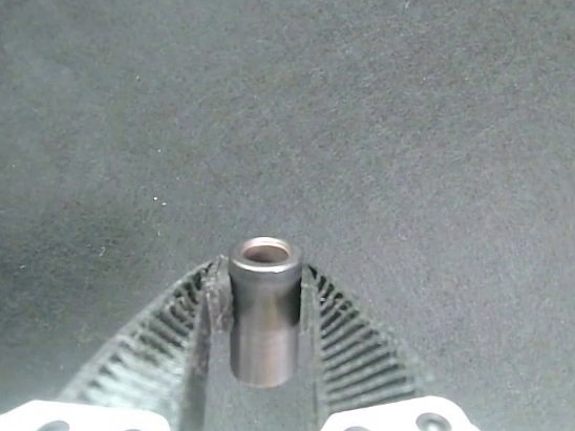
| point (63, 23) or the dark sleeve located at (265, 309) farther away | point (63, 23) |
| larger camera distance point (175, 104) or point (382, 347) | point (175, 104) |
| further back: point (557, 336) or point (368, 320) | point (557, 336) |
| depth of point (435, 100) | 22.5 centimetres |
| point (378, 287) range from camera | 22.2 centimetres |
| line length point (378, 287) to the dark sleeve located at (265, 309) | 11.0 centimetres |
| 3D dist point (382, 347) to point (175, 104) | 14.7 centimetres |
